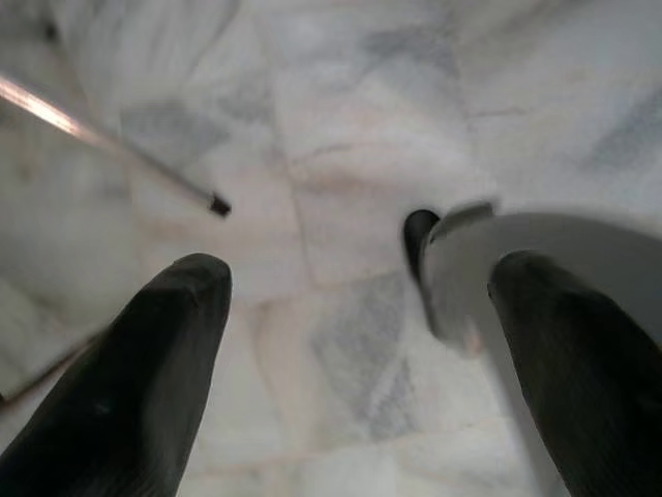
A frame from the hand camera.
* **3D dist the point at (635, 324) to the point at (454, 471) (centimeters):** 64
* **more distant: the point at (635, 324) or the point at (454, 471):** point at (454, 471)
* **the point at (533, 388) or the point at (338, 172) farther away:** point at (338, 172)
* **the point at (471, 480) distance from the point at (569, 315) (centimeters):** 65
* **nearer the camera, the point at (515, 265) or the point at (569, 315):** point at (569, 315)
